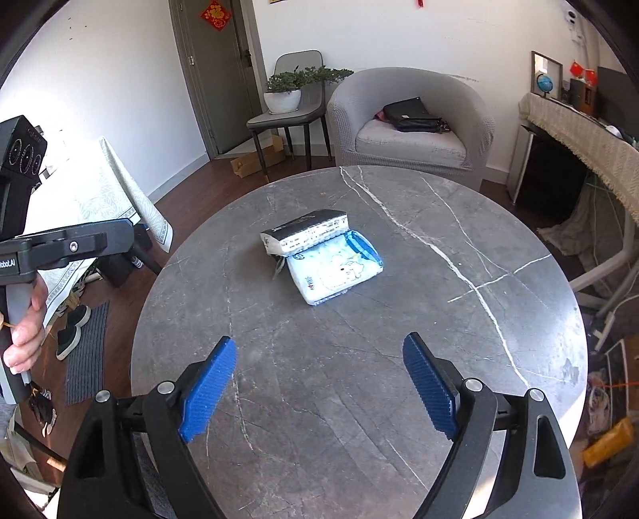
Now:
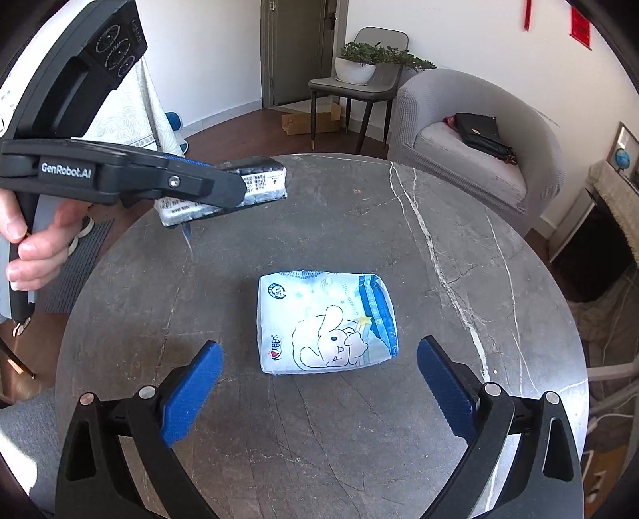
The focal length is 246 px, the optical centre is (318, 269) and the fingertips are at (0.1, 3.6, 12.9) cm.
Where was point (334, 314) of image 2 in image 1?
[337, 259]
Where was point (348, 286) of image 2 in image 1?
[339, 242]
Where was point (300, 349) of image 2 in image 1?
[325, 279]
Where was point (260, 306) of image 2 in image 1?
[292, 268]
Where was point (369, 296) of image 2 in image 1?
[354, 243]
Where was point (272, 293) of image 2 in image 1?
[296, 257]
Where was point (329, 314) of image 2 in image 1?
[334, 259]
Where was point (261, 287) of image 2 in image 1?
[288, 258]
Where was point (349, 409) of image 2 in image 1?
[370, 309]
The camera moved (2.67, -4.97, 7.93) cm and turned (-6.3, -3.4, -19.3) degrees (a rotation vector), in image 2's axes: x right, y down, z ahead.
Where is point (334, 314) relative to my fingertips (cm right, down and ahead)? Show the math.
Match in image 1: (337, 259)
Lens distortion: small
With the camera's turn undone = (337, 259) rotated by (6.3, 3.4, 19.3) degrees = (359, 241)
Disparity in y = 241 - 314 = -73 px
Pixels from centre = 241 - 269 = -28 px
Depth = (focal length × move down - pixels from centre × move ahead) / disparity = (246 × (-4.97) - (-28) × 7.93) / (-73) = (-1222.62 - (-222.04)) / (-73) = -1000.58 / (-73) = 13.7 cm
Right of the camera = (x - centre x) × depth / focal length = (334 - 318) × 13.7 / 246 = 0.9 cm
Down from the camera = (y - centre y) × depth / focal length = (314 - 269) × 13.7 / 246 = 2.5 cm
Offset = (right, down, depth) - fingertips = (0.9, 2.5, 13.7) - (0.1, 3.6, 12.9) = (0.8, -1.1, 0.8) cm
Between the fingers? maybe
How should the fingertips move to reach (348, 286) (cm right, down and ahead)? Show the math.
Match in image 1: (339, 242)
Lens distortion: small
With the camera's turn undone = (339, 242) rotated by (6.3, 3.4, 19.3) degrees = (367, 226)
Disparity in y = 226 - 286 = -60 px
Pixels from centre = 226 - 269 = -43 px
Depth = (focal length × move down - pixels from centre × move ahead) / disparity = (246 × (-4.97) - (-43) × 7.93) / (-60) = (-1222.62 - (-340.99)) / (-60) = -881.63 / (-60) = 14.7 cm
Right of the camera = (x - centre x) × depth / focal length = (348 - 318) × 14.7 / 246 = 1.8 cm
Down from the camera = (y - centre y) × depth / focal length = (286 - 269) × 14.7 / 246 = 1.0 cm
Offset = (right, down, depth) - fingertips = (1.8, 1.0, 14.7) - (0.1, 3.6, 12.9) = (1.7, -2.6, 1.8) cm
Between the fingers? no
